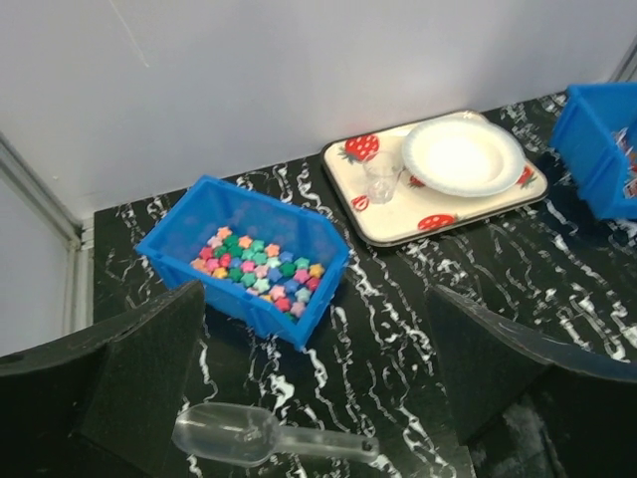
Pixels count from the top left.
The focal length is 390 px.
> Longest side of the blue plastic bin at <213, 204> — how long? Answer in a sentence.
Tip to tip, the blue plastic bin at <213, 204> measures about 25.1 centimetres.
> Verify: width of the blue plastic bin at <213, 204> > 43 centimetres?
No.
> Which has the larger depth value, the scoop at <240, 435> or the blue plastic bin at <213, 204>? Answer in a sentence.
Between the scoop at <240, 435> and the blue plastic bin at <213, 204>, the greater distance from the camera belongs to the blue plastic bin.
